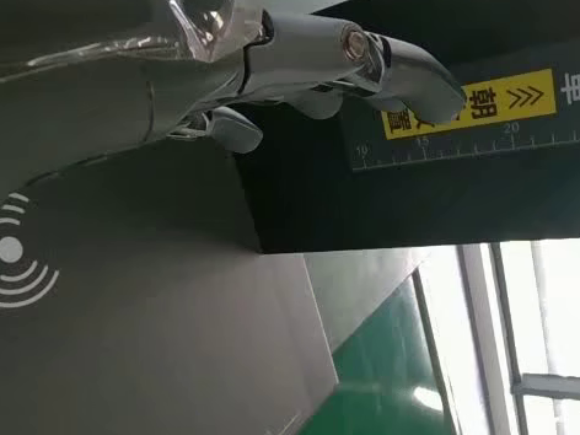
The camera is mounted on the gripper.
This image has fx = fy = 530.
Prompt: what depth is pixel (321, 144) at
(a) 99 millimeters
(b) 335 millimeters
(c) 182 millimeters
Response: (b) 335 millimeters

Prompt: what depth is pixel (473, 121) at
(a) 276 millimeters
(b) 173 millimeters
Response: (a) 276 millimeters

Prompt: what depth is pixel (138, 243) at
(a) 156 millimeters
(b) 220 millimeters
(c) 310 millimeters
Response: (c) 310 millimeters

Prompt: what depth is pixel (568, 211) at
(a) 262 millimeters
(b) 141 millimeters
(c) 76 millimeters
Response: (a) 262 millimeters

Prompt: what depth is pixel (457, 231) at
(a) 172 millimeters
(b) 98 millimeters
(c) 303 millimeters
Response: (c) 303 millimeters

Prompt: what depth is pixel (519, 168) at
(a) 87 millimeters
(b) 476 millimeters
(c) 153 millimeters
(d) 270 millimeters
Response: (d) 270 millimeters

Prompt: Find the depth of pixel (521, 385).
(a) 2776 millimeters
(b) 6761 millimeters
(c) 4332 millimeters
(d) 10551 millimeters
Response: (a) 2776 millimeters

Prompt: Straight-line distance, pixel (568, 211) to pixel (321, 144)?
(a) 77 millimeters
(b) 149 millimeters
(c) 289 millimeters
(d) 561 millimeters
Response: (b) 149 millimeters

